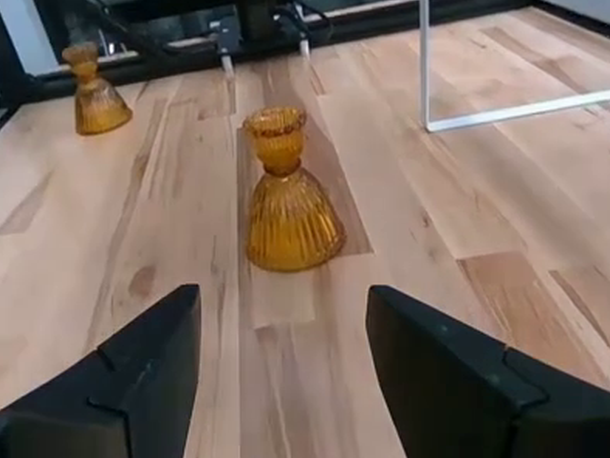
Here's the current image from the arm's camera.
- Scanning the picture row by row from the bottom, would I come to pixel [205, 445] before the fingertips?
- yes
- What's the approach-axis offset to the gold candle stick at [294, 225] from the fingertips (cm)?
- 19.9 centimeters
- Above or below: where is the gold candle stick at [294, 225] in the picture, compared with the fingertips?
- above
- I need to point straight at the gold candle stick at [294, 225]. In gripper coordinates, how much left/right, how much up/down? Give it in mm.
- 20 millimeters to the right, 59 millimeters down
